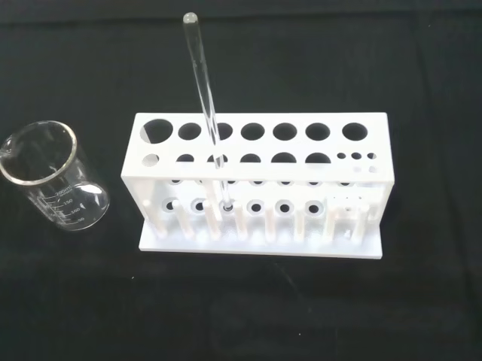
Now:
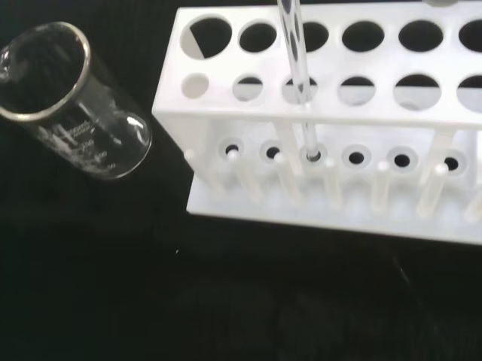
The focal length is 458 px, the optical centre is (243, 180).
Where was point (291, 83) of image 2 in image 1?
[211, 159]
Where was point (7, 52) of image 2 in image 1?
[9, 140]
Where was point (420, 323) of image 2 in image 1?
[299, 309]
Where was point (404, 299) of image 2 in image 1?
[289, 295]
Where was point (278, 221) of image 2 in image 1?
[205, 251]
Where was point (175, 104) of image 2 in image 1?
[136, 170]
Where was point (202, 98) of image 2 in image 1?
[154, 166]
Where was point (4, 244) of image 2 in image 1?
out of view
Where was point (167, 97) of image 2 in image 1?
[131, 166]
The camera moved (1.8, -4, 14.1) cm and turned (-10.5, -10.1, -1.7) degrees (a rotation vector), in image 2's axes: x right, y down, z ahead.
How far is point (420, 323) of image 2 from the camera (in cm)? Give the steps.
Same point in image 1: (299, 309)
Lens distortion: small
Without the rotation = (299, 309) rotated by (10.5, 10.1, 1.7) degrees = (378, 228)
Shift in y = 228 - 323 = -95 px
Pixels from centre = 228 - 180 = 48 px
Depth = (focal length * move down - pixels from centre * move ahead) / shift = (458 * (-4) - 48 * 14.1) / (-95) = (-1832 - 676.8) / (-95) = -2508.8 / (-95) = 26.4 cm
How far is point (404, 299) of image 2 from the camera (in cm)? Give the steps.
Same point in image 1: (289, 295)
Lens distortion: small
Without the rotation = (289, 295) rotated by (10.5, 10.1, 1.7) degrees = (368, 213)
Shift in y = 213 - 299 = -86 px
Pixels from centre = 213 - 180 = 33 px
Depth = (focal length * move down - pixels from centre * move ahead) / shift = (458 * (-4) - 33 * 14.1) / (-86) = (-1832 - 465.3) / (-86) = -2297.3 / (-86) = 26.7 cm
